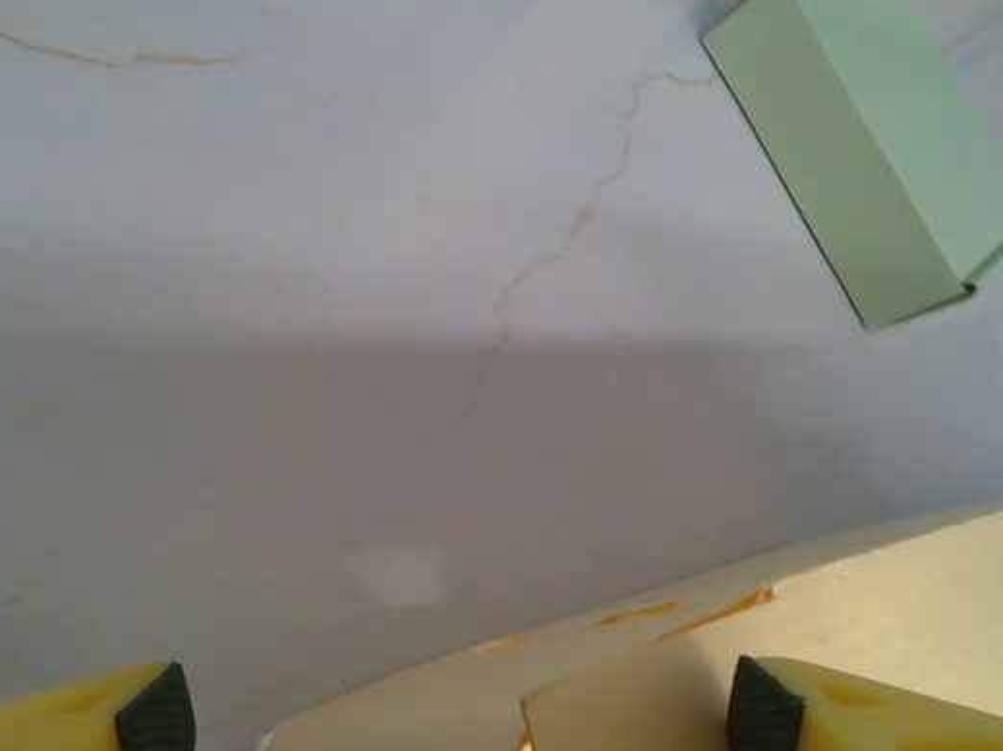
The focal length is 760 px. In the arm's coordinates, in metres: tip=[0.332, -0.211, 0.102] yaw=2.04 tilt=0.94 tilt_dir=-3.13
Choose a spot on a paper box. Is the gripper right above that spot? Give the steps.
Paper box: at (868, 128)
Going straight down, the gripper lands at: (253, 703)
Error right in the image ~ 0.213 m
Error up in the image ~ 0.209 m
Image right, in the arm's axes = (cos(yaw), sin(yaw)) = (cos(2.04), sin(2.04)) = (-0.452, 0.892)
Image up, in the arm's axes = (-sin(yaw), cos(yaw)) = (-0.892, -0.452)
Move = error right * image right + error up * image up = 0.213 * (-0.452, 0.892) + 0.209 * (-0.892, -0.452) = (-0.283, 0.096) m
Goal = tip + move = (0.332, -0.211) + (-0.283, 0.096) = (0.049, -0.115) m
Distance to move = sqrt((-0.283)**2 + 0.096**2) = 0.299 m
Lined up (within 0.02 m)? 0.299 >= 0.02, so no
